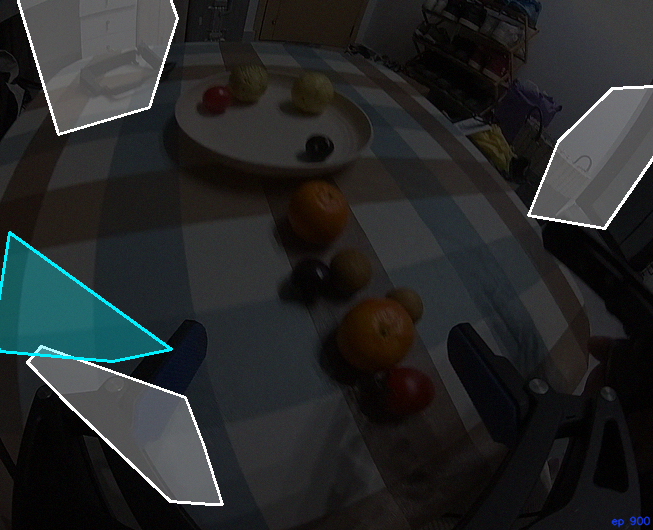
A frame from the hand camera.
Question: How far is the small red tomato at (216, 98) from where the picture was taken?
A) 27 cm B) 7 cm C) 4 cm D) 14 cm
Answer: A

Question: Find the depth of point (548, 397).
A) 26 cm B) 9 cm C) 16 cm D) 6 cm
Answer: D

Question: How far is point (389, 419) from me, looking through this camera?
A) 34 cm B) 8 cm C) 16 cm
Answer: C

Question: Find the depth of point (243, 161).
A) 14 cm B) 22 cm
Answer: B

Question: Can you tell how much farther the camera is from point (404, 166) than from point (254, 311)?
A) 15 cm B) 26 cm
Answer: A

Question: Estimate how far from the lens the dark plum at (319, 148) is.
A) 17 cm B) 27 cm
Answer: B

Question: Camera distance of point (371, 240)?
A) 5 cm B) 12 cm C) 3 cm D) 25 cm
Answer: D

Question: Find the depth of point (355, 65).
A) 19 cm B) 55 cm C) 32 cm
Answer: B

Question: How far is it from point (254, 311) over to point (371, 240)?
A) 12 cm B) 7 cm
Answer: A

